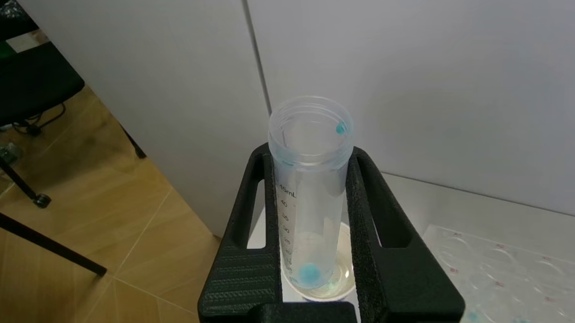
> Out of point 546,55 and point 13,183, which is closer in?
Point 546,55 is closer.
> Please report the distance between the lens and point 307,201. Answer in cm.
Somewhere near 12.2 centimetres.
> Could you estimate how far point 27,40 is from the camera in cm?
Its depth is about 166.4 centimetres.
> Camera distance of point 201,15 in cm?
I'd estimate 34.5 centimetres.
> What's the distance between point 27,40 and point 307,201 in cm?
220.8 centimetres
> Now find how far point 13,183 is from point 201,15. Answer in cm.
194.4 centimetres
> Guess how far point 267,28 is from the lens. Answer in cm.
Somewhere near 32.1 centimetres.
